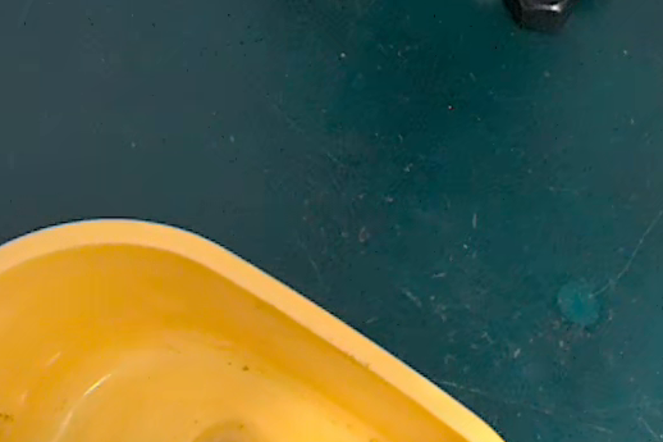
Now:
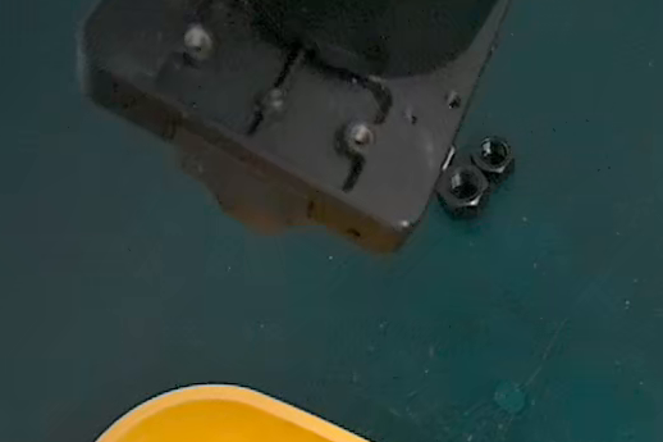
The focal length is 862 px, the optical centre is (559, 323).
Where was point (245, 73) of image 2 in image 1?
moved
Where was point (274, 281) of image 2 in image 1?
[255, 75]
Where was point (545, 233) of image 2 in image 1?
[652, 78]
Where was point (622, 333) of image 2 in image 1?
out of view
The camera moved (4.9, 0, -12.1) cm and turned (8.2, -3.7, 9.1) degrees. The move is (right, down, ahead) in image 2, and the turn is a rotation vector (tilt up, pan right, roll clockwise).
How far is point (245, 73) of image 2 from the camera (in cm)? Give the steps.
Same point in image 1: it moved, so can't triangulate
Depth by eye ≈ 15.6 cm
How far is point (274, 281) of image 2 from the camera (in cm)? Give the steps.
Same point in image 1: (255, 75)
Lens distortion: small, but non-square pixels can throw off triangulation
Depth by eye ≈ 41.5 cm
